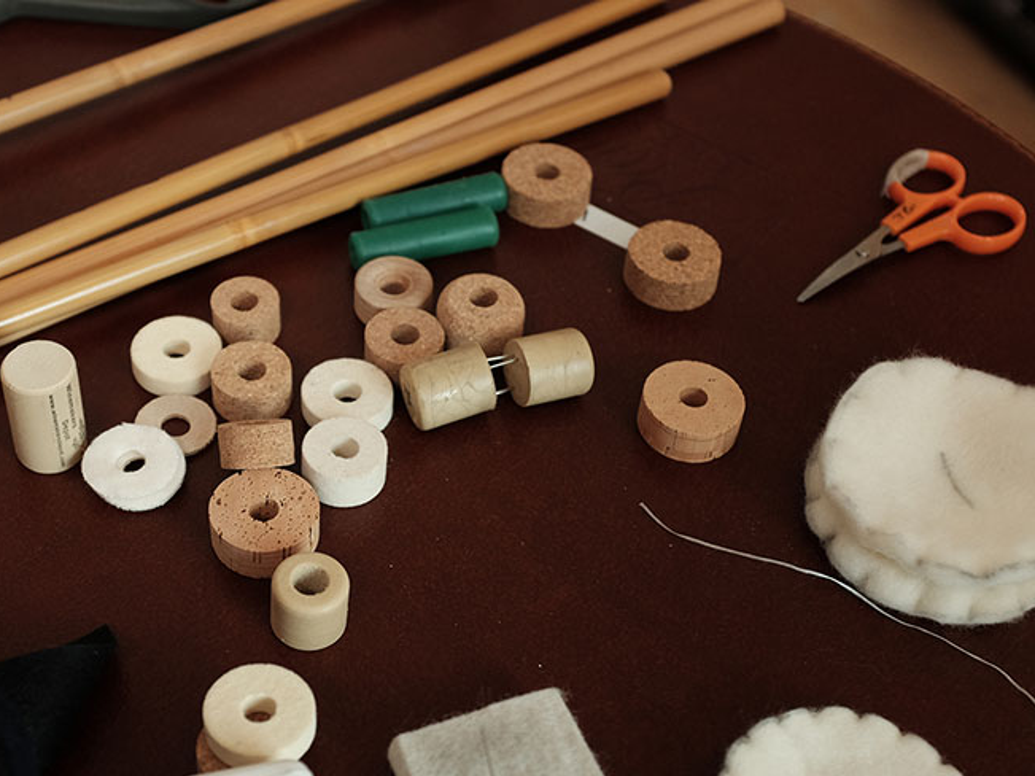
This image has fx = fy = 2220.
(1) In this picture, how far from the camera is the bamboo dowel stick at (126,274)?
a) 38 cm
b) 20 cm
c) 72 cm
d) 10 cm
Solution: c
(2) What is the distance between the bamboo dowel stick at (126,274) and the orange handled scissors at (921,209), measured point to point?
a) 57 cm
b) 27 cm
c) 119 cm
Solution: b
(3) How far away does the spot at pixel (444,234) sit from the point where this was shot?
a) 151 cm
b) 74 cm
c) 308 cm
Solution: b
